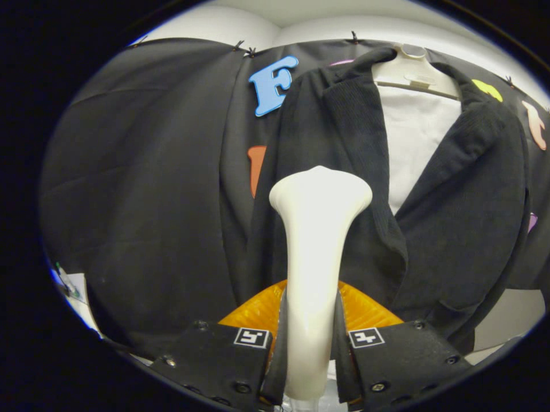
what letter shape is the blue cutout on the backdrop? a capital F
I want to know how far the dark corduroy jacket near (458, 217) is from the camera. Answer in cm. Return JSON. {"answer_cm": 12}
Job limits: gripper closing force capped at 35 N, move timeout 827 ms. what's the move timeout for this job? 827 ms
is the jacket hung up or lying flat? hung up
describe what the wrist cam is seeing A gripper holds a smooth white object with a flared head in front of a dark jacket on a hanger, with a black curtain and colourful letters behind.
